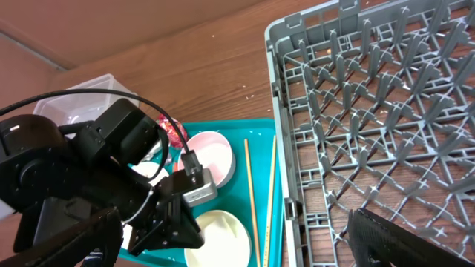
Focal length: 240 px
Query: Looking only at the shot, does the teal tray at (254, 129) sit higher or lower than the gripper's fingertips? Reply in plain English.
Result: The teal tray at (254, 129) is higher in the shot.
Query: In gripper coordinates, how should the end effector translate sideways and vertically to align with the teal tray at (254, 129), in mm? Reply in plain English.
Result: To center the teal tray at (254, 129) on the tool axis, the gripper moves 37 millimetres to the right and 129 millimetres down.
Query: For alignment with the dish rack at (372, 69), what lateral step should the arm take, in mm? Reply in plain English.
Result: To be in line with the dish rack at (372, 69), the fingertips should slide 232 millimetres to the right.
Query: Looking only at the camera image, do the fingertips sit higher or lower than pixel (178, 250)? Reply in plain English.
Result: In the camera image, the fingertips appear higher than pixel (178, 250).
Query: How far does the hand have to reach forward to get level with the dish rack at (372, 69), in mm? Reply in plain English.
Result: The along-axis distance from the fingertips to the dish rack at (372, 69) works out to 348 millimetres.
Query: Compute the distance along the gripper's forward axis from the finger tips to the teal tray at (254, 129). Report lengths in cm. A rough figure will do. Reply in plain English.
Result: The forward offset of the teal tray at (254, 129) from the gripper's fingertips along the tool axis is 38 centimetres.
